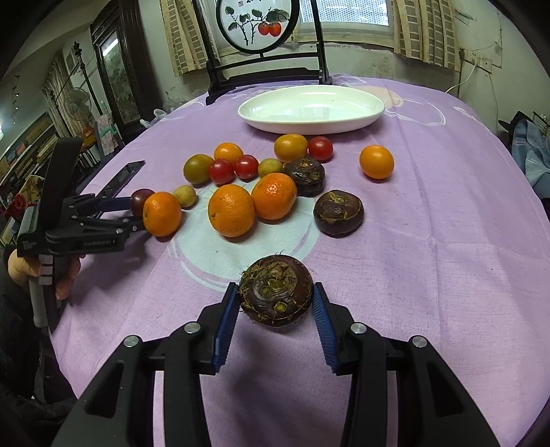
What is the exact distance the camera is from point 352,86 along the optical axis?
418 millimetres

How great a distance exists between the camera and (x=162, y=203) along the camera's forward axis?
0.182 m

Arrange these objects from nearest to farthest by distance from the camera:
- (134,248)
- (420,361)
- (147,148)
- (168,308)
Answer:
(420,361) < (168,308) < (134,248) < (147,148)

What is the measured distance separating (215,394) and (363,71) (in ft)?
4.230

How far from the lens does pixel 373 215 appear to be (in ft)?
0.577

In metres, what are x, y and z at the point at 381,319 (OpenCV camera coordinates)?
(0.069, 0.056, 0.119)

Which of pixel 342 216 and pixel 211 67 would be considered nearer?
pixel 342 216

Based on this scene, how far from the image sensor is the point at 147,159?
34.9 cm

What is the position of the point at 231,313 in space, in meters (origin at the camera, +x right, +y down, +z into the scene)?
(-0.021, 0.038, 0.095)

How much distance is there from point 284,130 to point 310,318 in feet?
0.770

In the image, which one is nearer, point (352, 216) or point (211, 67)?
point (352, 216)

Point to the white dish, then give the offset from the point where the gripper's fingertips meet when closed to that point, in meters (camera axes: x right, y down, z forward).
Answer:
[311,108], offset (0.066, -0.277, 0.220)

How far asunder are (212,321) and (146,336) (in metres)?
0.105

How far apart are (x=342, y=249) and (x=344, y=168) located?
11.1cm

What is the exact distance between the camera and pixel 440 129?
256 millimetres

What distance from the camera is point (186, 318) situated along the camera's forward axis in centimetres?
14.1

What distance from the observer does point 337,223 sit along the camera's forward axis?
15.8cm

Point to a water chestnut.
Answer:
(276, 291)

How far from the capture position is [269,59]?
43.9 centimetres
